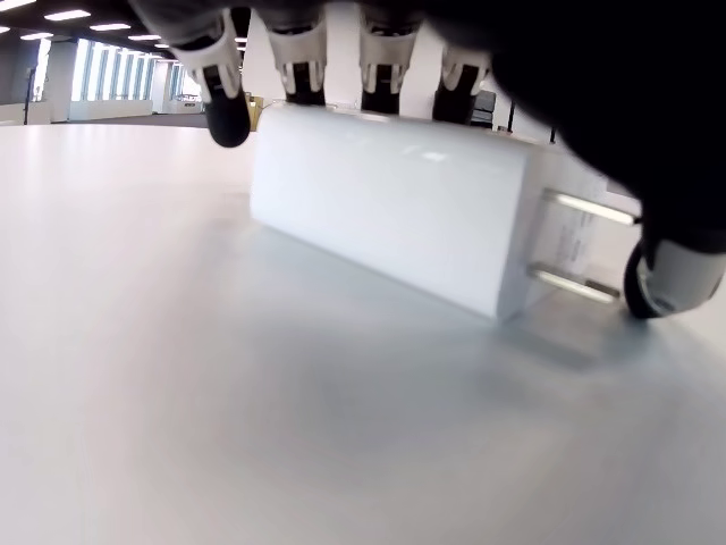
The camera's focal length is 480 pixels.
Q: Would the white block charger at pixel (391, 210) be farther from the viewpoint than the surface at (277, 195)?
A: No.
